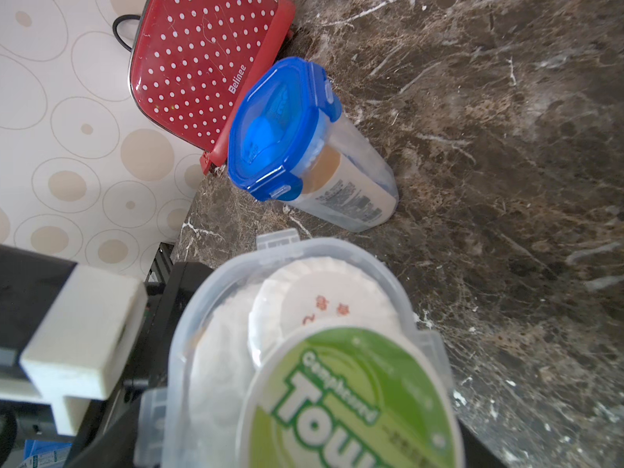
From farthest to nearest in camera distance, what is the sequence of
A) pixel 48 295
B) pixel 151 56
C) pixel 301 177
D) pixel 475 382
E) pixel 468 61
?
pixel 151 56, pixel 468 61, pixel 475 382, pixel 301 177, pixel 48 295

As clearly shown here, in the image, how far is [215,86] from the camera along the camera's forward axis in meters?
0.41

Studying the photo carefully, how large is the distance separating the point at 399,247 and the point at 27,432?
280mm

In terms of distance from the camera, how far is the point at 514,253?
0.651 ft

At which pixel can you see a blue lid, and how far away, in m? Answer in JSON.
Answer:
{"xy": [302, 141], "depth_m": 0.149}

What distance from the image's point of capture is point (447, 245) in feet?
0.74

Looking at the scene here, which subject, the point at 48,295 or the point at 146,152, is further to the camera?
the point at 146,152

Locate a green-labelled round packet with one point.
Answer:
(350, 405)

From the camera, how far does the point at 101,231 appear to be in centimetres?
53.6

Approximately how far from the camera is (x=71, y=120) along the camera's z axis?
440 millimetres

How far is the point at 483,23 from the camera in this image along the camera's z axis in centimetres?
24.9

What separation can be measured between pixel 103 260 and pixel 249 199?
41.8 cm

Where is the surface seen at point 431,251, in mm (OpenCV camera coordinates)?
(100, 14, 232)

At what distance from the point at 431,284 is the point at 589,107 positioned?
0.489 feet

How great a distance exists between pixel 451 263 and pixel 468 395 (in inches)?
3.45

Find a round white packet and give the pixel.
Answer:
[319,299]

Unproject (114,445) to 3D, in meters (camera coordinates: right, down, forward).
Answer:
(-0.048, 0.048, 0.059)

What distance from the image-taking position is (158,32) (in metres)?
0.35

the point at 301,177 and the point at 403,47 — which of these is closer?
the point at 301,177

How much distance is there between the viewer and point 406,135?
271mm
